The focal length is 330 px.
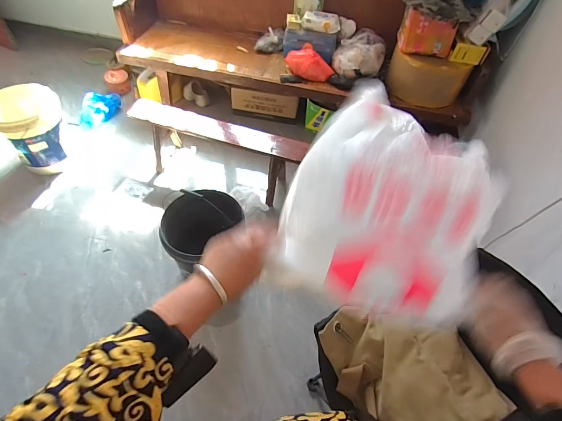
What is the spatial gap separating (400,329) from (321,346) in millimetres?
214

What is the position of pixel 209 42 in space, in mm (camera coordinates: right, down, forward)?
(-456, -1067, 2078)

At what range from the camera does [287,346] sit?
1310 millimetres

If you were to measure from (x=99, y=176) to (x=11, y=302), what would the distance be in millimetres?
699

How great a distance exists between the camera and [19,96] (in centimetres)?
158.9

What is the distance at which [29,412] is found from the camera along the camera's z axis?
255 millimetres

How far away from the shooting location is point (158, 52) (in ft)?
6.338

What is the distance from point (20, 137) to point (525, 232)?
86.62 inches

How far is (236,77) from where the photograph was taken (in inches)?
73.11

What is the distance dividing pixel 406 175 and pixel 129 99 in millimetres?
2387

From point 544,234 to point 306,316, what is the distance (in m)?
0.939

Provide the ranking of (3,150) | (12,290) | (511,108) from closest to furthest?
(12,290), (511,108), (3,150)

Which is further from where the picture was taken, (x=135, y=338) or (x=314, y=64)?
(x=314, y=64)

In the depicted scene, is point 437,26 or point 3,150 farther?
point 3,150

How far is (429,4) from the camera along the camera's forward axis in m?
1.525

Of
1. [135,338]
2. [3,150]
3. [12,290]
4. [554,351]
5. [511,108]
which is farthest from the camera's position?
[3,150]

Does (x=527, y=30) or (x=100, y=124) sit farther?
(x=100, y=124)

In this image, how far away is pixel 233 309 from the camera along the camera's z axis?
1.283 metres

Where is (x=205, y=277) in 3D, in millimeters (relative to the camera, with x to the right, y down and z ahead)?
(-90, 80, 394)

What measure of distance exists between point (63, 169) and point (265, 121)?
1195 mm

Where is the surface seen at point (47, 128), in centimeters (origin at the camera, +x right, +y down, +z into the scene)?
(-118.9, -41.7, 167.0)

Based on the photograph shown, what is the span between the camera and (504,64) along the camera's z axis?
1.722m

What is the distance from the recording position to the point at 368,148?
35.1 cm
